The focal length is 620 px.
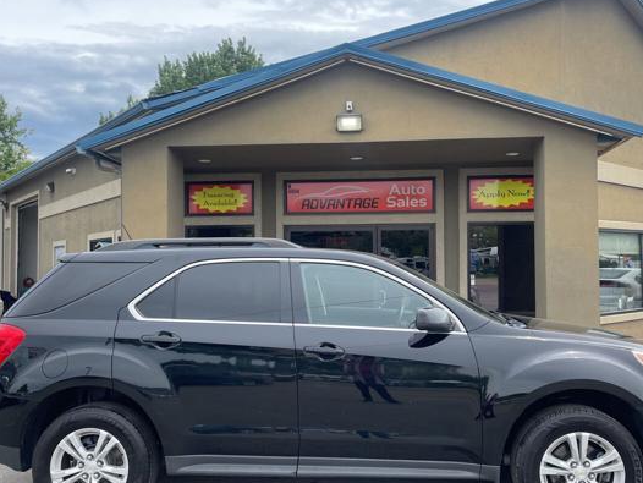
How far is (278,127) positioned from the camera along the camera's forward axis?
8707 mm

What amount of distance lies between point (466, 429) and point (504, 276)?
857 cm

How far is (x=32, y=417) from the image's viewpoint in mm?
4112

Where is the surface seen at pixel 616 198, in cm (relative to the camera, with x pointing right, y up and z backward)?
(564, 82, -1182)

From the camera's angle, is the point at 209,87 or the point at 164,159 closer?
the point at 164,159

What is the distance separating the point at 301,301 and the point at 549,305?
5.27 meters

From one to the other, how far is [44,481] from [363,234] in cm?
794

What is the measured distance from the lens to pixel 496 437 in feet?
12.9

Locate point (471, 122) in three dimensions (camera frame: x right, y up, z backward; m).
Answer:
(2.04, 1.62, -8.47)

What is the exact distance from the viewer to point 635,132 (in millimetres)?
8116

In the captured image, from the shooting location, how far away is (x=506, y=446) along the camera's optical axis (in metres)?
4.02

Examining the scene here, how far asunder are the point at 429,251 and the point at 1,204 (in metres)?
16.9

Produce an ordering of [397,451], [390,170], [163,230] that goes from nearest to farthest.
1. [397,451]
2. [163,230]
3. [390,170]

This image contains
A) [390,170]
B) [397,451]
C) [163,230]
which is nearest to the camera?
[397,451]

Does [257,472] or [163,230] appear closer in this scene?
[257,472]

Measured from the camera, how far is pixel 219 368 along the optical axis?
4028 millimetres

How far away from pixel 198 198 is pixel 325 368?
8.17 m

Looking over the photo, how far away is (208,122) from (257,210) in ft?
9.91

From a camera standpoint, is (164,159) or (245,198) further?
(245,198)

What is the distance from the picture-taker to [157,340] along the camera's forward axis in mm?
4083

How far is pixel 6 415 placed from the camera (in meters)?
4.09

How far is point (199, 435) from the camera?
404cm

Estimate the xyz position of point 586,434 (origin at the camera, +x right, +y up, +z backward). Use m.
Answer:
(1.67, -1.22, -3.89)
